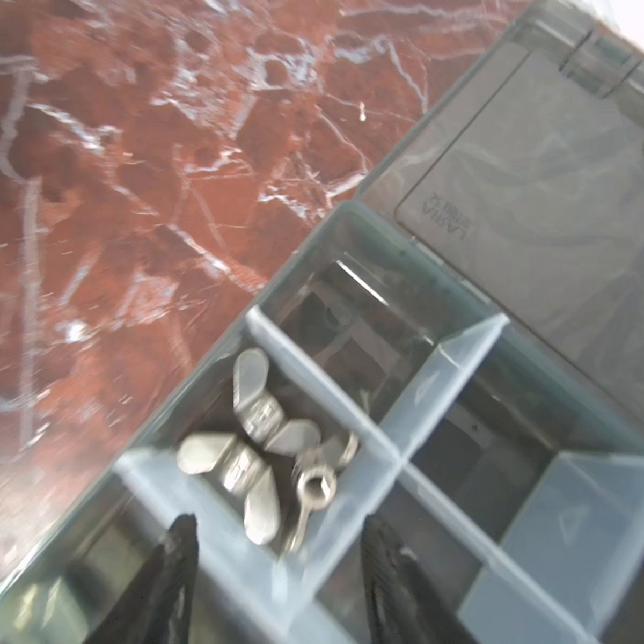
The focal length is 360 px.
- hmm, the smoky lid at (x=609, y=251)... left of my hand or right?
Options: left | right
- right
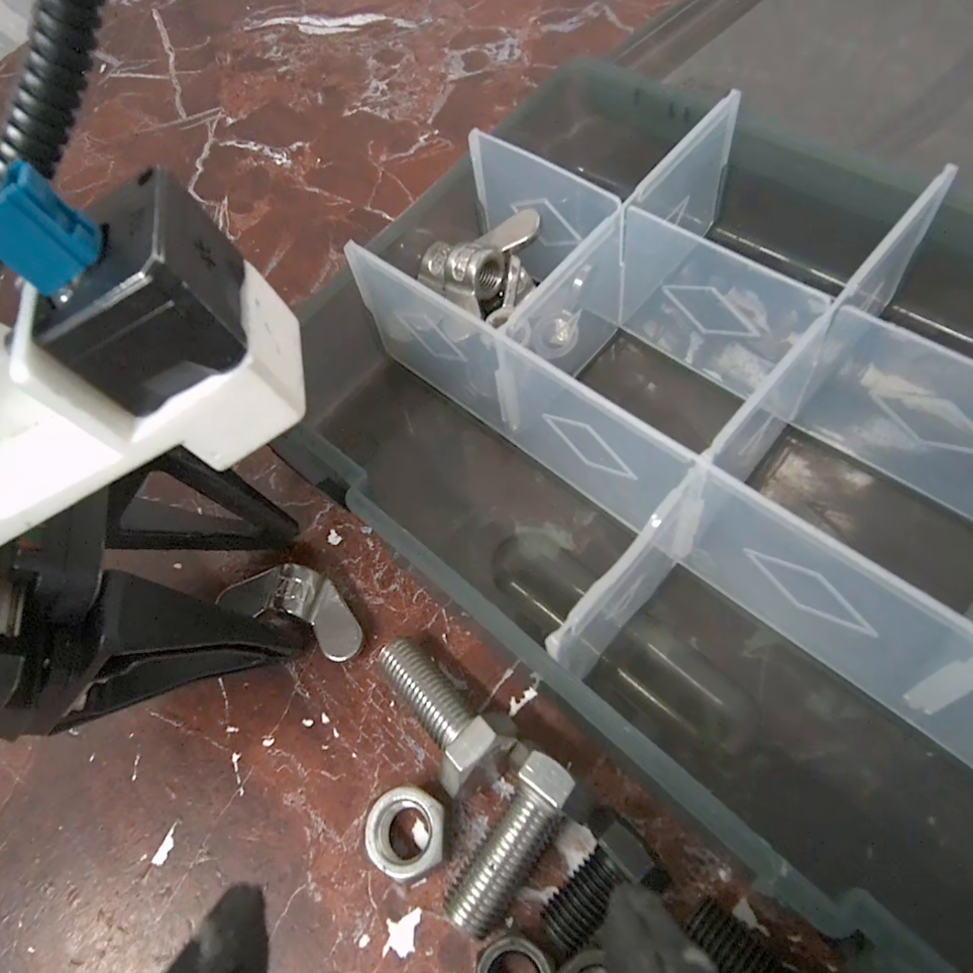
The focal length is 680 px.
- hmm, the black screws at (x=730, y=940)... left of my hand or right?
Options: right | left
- right
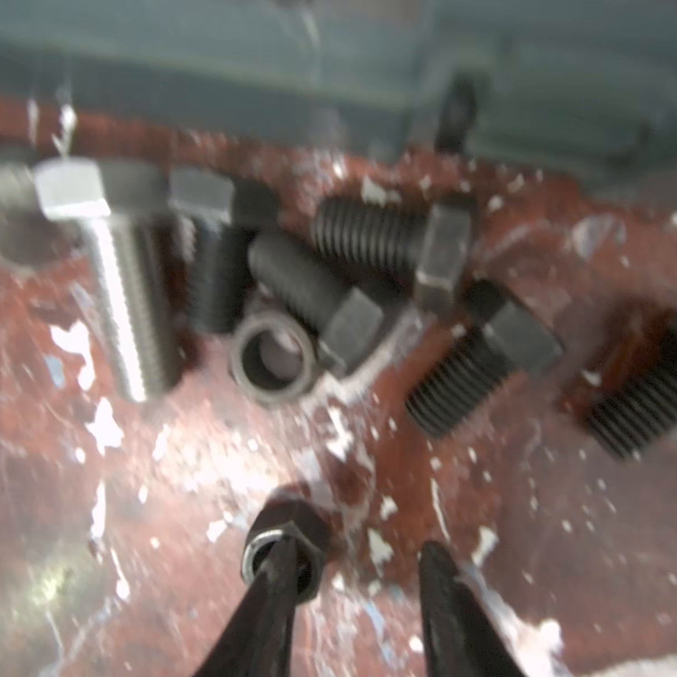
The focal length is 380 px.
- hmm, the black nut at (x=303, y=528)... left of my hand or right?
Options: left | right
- left
